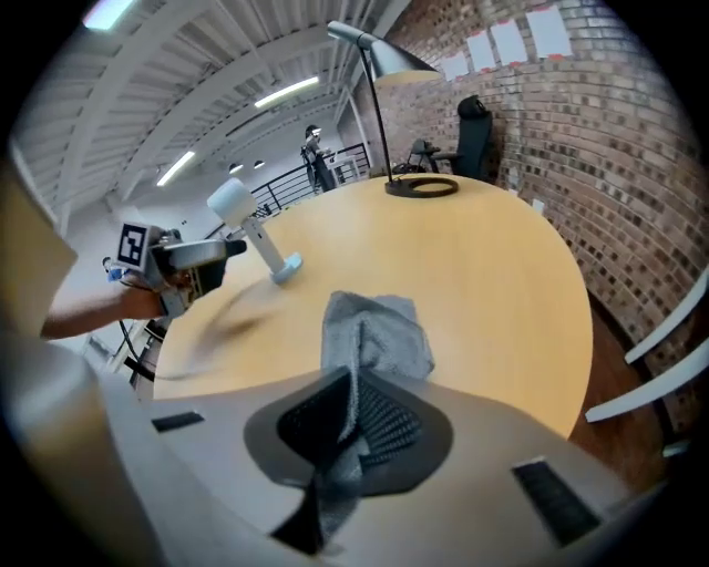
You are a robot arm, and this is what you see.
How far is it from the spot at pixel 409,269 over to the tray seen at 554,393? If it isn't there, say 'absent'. absent
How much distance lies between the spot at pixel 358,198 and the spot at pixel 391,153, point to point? 327.7 cm
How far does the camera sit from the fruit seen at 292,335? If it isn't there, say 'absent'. absent
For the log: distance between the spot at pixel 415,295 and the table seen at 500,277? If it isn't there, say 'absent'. 9.7 cm
